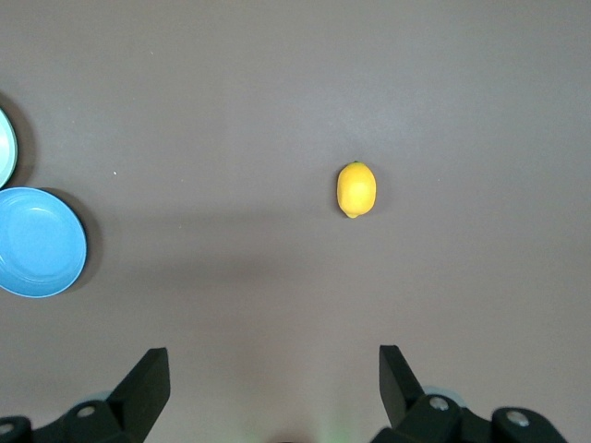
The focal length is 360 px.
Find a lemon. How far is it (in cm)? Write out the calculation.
Position in the image: (355, 190)
Edges: (356, 161), (356, 217)
Size in the image = 217 − 161 = 56 px
Real size ≈ 8.7 cm
Distance from the camera = focal length × real size / size in the image = 360 × 8.7 / 56 = 55.9 cm
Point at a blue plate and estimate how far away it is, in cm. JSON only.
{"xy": [37, 241], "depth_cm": 62.6}
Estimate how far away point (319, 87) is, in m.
0.582
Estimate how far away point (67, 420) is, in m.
0.100
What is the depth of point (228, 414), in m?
0.696
